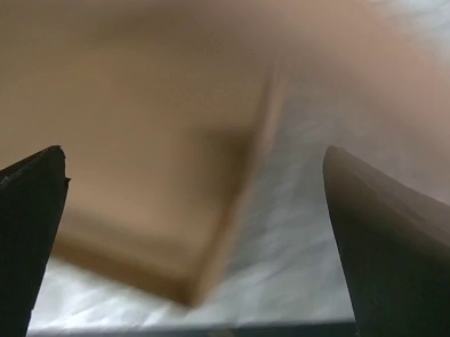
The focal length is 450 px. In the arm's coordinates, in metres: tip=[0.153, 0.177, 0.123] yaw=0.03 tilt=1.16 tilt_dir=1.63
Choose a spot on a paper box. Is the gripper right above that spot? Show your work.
Paper box: pixel (105, 21)
Spot straight below the gripper: (216, 192)
Gap right in the image ~ -0.075 m
Gap up in the image ~ 0.113 m
Image right, in the arm's axes = (cos(yaw), sin(yaw)) = (cos(0.03), sin(0.03)) = (1.000, 0.030)
Image up, in the arm's axes = (-sin(yaw), cos(yaw)) = (-0.030, 1.000)
Move = gap right * image right + gap up * image up = -0.075 * (1.000, 0.030) + 0.113 * (-0.030, 1.000) = (-0.078, 0.111) m
New position = tip + move = (0.153, 0.177) + (-0.078, 0.111) = (0.075, 0.288) m
Length of the move = sqrt((-0.078)**2 + 0.111**2) = 0.136 m
Lined up (within 0.02 m)? 0.136 >= 0.02, so no
